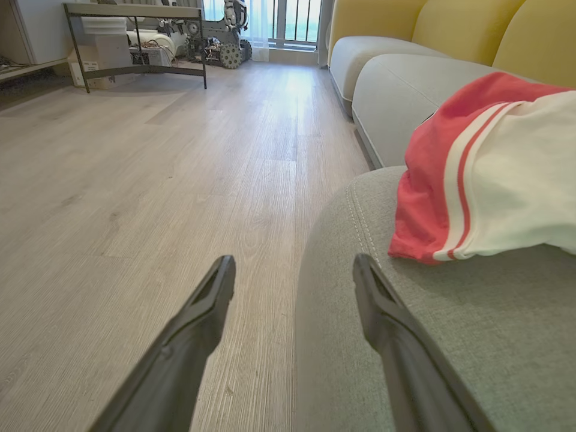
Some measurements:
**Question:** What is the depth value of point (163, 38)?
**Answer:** 262.3 cm

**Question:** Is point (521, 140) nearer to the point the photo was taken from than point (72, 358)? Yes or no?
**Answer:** Yes

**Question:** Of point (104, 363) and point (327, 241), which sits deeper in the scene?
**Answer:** Point (104, 363)

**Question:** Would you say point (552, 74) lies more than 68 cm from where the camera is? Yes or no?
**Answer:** Yes

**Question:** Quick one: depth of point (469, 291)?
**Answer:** 18.3 cm

